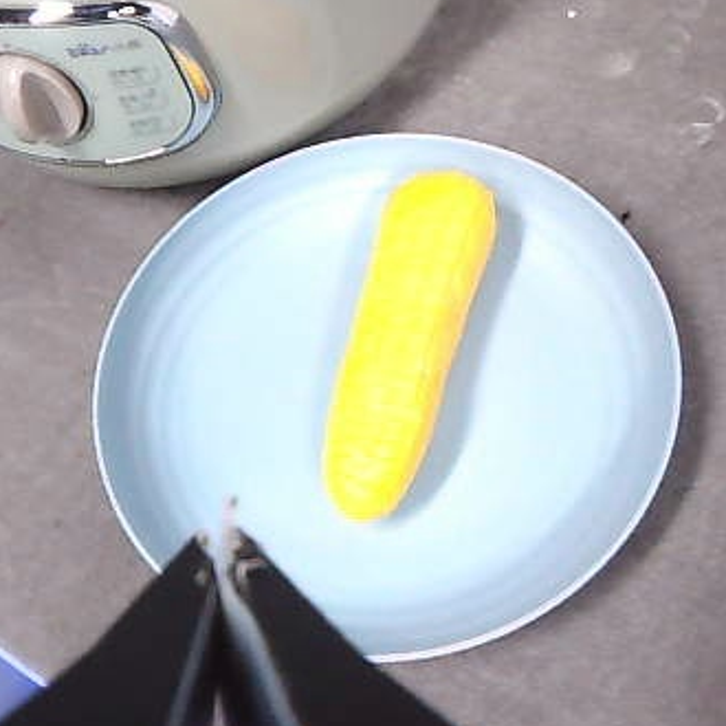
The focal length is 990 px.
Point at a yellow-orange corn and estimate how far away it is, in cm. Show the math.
Pixel: (408, 339)
Edges: (343, 516), (455, 173)
Size in the image = sqrt((455 - 343)^2 + (516 - 173)^2) = 361 px
Actual size: about 12.8 cm
Depth = focal length * actual size / size in the image = 990 * 12.8 / 361 = 35.1 cm
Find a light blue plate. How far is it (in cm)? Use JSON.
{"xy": [579, 460], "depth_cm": 32.7}
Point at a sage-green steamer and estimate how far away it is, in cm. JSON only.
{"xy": [315, 7], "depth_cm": 34.9}
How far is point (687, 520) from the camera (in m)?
0.315
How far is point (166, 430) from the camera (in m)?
0.367
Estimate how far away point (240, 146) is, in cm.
38.7
